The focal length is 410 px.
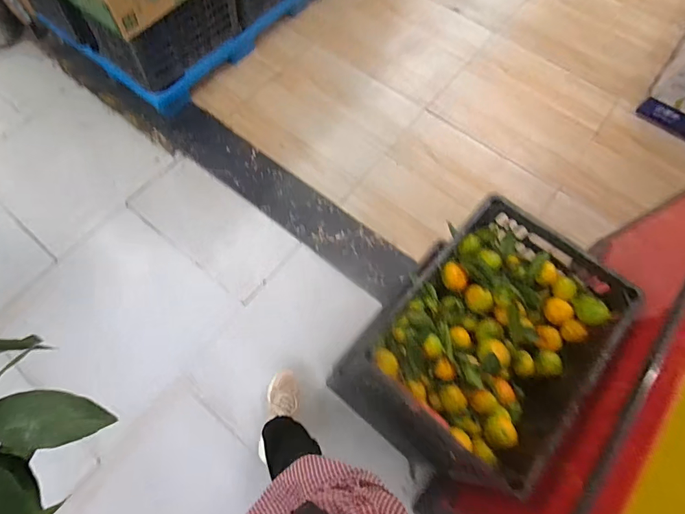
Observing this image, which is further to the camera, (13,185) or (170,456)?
(13,185)

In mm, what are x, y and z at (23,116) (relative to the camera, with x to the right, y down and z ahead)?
(-1334, -586, 1534)

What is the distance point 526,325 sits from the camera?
3.086 feet

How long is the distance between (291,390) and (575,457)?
0.706m

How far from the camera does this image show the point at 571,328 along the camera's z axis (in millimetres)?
919

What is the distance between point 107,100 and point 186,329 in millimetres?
1104

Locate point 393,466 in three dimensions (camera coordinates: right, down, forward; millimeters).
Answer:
(154, 668, 1345)

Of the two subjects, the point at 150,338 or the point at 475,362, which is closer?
the point at 475,362

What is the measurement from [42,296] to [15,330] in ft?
0.437

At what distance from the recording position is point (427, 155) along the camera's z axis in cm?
166.3

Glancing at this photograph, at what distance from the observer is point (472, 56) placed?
6.808 feet

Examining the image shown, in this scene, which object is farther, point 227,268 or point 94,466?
point 227,268

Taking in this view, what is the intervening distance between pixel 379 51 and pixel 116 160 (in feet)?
4.178

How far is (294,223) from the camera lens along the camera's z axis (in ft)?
4.965

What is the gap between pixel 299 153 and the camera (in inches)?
65.01

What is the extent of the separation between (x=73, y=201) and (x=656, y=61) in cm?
277.4

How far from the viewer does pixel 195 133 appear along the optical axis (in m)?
1.645

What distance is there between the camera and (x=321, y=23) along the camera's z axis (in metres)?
2.059

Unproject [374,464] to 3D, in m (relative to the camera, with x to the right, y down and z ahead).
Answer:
(0.094, 0.671, 1.357)

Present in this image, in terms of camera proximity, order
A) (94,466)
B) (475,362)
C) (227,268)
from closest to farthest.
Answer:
1. (475,362)
2. (94,466)
3. (227,268)

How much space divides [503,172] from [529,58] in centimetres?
72.9

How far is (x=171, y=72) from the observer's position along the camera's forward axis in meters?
1.595

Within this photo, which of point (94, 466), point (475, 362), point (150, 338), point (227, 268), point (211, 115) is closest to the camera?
point (475, 362)
